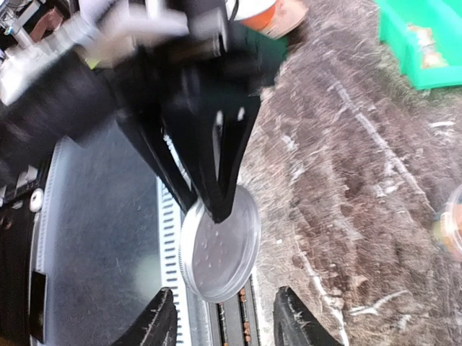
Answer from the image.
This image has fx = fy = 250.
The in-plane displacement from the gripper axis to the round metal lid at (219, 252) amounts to 0.2 inches to the left and 1.2 inches down.
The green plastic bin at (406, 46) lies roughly 15.2 inches from the fingertips.
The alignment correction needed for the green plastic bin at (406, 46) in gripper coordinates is 10.2 inches to the right and 5.6 inches up.
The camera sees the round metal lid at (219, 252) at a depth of 6.3 inches.
